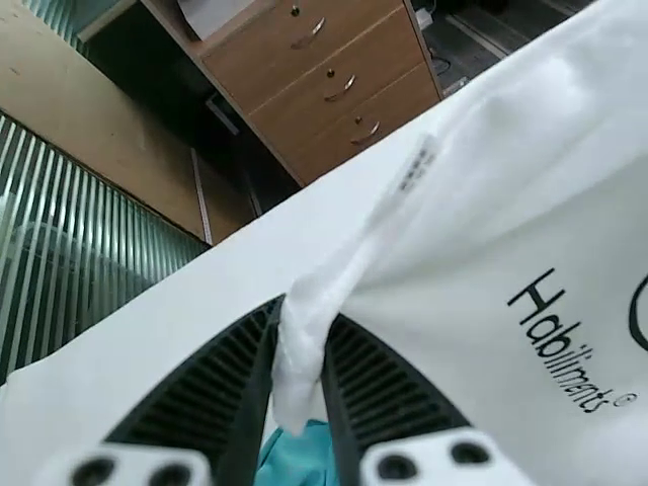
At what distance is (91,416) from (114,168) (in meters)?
1.055

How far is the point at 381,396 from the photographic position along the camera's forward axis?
0.305ft

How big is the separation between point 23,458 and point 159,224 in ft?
3.282

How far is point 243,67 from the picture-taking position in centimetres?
143.2

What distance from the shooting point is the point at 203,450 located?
80 mm

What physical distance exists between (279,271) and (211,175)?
5.326ft

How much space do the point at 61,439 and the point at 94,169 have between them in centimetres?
97.1

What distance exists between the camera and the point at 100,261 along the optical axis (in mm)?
1119

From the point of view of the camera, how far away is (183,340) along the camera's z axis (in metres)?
0.483

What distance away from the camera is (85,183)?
1.220m

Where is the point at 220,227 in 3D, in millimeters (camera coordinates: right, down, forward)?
(-419, -58, 1824)

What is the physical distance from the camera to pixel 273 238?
1.647 feet

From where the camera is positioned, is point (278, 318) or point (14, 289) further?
point (14, 289)

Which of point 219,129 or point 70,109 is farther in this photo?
point 219,129

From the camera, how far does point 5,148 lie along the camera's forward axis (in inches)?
40.45

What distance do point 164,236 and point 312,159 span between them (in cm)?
60.8

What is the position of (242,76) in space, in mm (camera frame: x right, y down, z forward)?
(-262, -524, 1451)

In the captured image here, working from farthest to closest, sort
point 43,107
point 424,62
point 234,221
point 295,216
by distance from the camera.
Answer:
1. point 234,221
2. point 424,62
3. point 43,107
4. point 295,216

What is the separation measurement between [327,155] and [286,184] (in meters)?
0.408

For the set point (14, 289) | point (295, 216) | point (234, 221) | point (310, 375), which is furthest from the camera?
point (234, 221)

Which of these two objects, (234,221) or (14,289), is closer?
(14,289)

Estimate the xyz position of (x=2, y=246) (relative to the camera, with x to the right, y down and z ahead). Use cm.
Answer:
(-62.8, 0.9, 89.2)

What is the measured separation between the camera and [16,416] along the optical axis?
0.547 m
